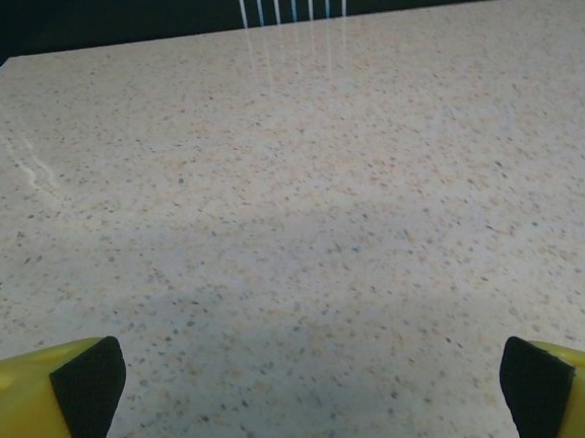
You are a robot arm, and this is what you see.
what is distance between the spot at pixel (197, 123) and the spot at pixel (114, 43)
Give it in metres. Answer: 0.221 metres
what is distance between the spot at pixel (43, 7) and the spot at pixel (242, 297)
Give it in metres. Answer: 0.414 metres
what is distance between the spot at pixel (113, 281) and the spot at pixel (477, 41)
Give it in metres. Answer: 0.376 metres
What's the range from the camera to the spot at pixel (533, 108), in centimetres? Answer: 28.9 centimetres
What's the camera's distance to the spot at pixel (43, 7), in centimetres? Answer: 41.9 centimetres
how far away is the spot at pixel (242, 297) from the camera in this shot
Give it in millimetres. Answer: 205 millimetres
